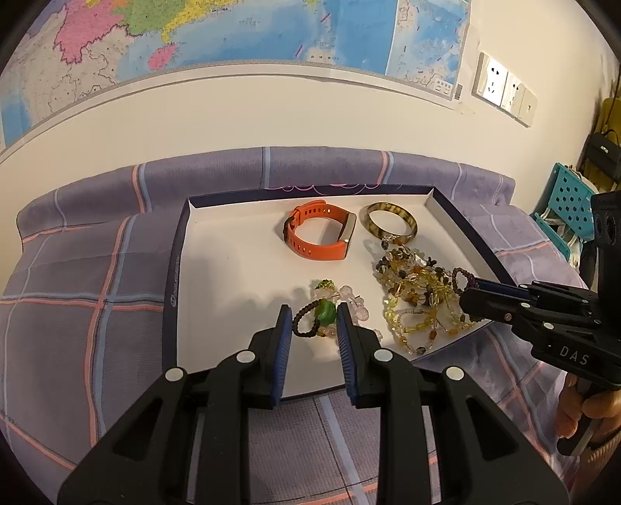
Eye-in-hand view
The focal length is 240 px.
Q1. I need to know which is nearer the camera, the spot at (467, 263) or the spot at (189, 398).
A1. The spot at (189, 398)

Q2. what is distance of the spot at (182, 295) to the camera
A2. 0.155 m

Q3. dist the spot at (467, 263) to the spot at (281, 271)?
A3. 0.206 m

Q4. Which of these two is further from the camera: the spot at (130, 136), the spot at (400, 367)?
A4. The spot at (130, 136)

